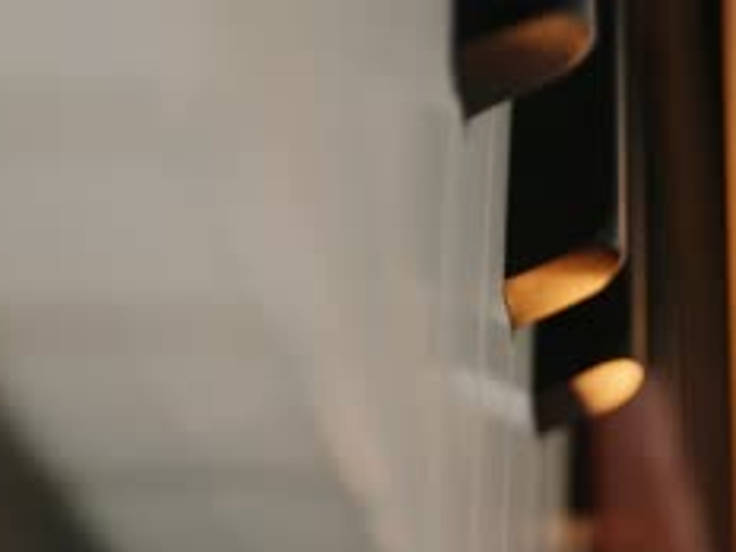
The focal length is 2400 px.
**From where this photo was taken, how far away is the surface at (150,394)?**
14.1 cm.

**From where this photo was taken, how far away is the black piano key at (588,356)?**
20.7 cm.

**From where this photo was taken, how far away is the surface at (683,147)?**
24.6 cm.

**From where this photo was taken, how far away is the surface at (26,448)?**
14.5 cm.

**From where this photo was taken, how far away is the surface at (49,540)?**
15.1 cm.

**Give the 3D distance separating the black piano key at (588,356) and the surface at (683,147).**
4.6 cm.

